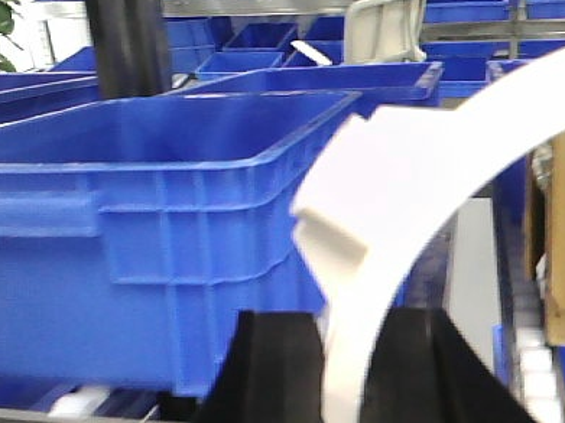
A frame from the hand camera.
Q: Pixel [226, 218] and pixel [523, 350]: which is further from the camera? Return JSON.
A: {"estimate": "pixel [523, 350]"}
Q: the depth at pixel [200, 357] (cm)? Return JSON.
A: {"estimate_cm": 46.5}
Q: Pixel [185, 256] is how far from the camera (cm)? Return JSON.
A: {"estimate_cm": 44.0}
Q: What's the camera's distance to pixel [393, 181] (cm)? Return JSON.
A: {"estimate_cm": 10.7}
